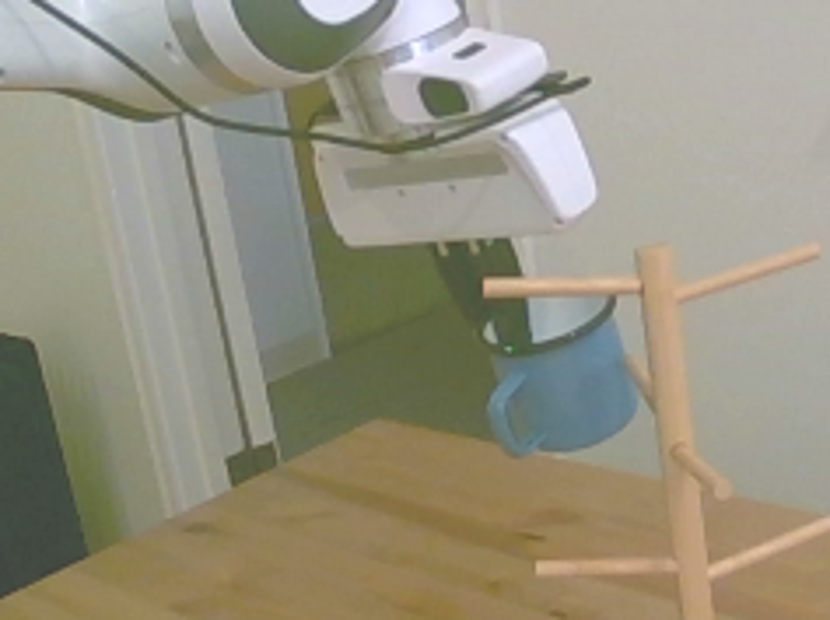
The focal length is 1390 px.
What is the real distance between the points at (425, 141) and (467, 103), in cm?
5.7
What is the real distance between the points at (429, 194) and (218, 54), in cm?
17.2
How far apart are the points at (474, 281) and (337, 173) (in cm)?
11.2
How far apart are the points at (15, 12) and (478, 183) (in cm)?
25.9
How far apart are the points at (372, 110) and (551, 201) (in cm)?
11.5
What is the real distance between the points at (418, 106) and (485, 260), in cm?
11.2
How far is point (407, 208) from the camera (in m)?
0.846
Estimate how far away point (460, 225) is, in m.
0.826
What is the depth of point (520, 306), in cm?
86.5
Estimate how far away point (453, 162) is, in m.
0.808
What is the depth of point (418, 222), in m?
0.846
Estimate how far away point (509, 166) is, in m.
0.779
